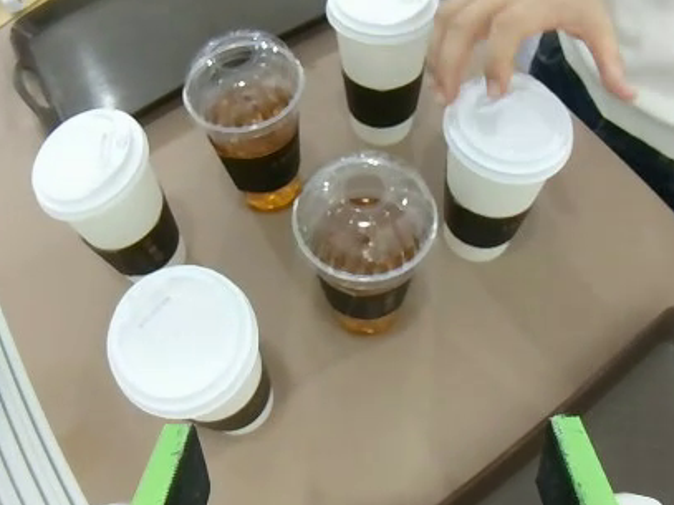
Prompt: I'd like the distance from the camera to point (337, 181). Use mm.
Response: 361 millimetres

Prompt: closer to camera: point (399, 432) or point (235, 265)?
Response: point (399, 432)

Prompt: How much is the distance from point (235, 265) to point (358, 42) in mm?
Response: 221 millimetres

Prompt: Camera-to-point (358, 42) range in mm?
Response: 444 millimetres

